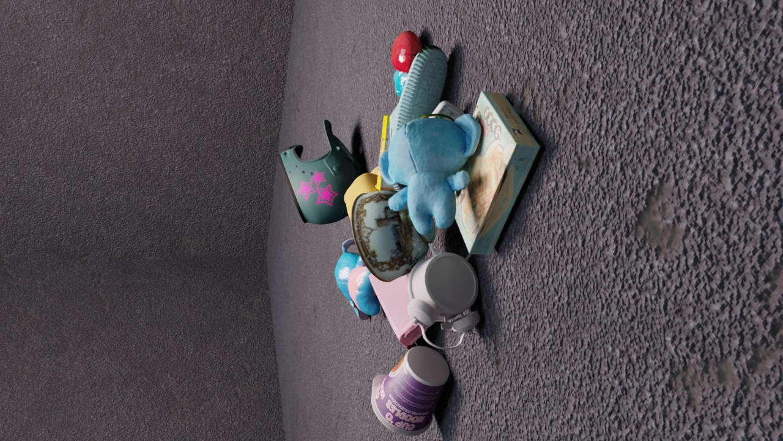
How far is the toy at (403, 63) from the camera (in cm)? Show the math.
Edge pixels: (419, 37), (395, 91)
Real span ≈ 11.8 cm
Span in pixels = sqrt((419 - 395)^2 + (91 - 37)^2) = 59 px
Focal length ≈ 560 px
Distance from the camera = focal length * real span / span in pixels = 560 * 11.8 / 59 = 112.0 cm
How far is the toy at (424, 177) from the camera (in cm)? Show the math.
Edge pixels: (430, 116), (430, 241)
Real span ≈ 18.6 cm
Span in pixels = 241 - 116 = 125 px
Distance from the camera = focal length * real span / span in pixels = 560 * 18.6 / 125 = 83.3 cm
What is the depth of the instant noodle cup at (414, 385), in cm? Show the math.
Edge pixels: (413, 347), (413, 435)
Real span ≈ 15.9 cm
Span in pixels = 435 - 347 = 88 px
Distance from the camera = focal length * real span / span in pixels = 560 * 15.9 / 88 = 101.2 cm
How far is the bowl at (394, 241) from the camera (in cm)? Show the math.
Edge pixels: (361, 194), (408, 273)
Real span ≈ 15.2 cm
Span in pixels = sqrt((408 - 361)^2 + (273 - 194)^2) = 92 px
Distance from the camera = focal length * real span / span in pixels = 560 * 15.2 / 92 = 92.5 cm
